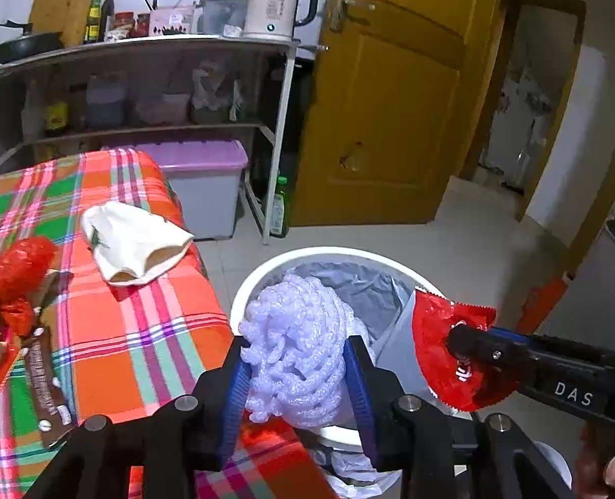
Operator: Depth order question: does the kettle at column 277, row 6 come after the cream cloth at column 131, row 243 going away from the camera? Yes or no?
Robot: Yes
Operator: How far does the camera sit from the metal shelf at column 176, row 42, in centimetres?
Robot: It's 65.8 centimeters away.
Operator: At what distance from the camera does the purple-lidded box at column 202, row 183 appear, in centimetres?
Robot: The purple-lidded box at column 202, row 183 sits about 95.6 centimeters away.
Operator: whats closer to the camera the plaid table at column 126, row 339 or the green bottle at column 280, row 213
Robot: That's the plaid table.
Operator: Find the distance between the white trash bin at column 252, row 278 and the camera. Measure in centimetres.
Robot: I'd say 31.2 centimeters.
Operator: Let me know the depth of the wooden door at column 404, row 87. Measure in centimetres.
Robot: The camera is 106.5 centimeters from the wooden door at column 404, row 87.
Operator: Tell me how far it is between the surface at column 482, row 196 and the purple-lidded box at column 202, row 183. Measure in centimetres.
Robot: About 226.6 centimeters, straight-line.
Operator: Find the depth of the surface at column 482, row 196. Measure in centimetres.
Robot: Roughly 229.0 centimeters.
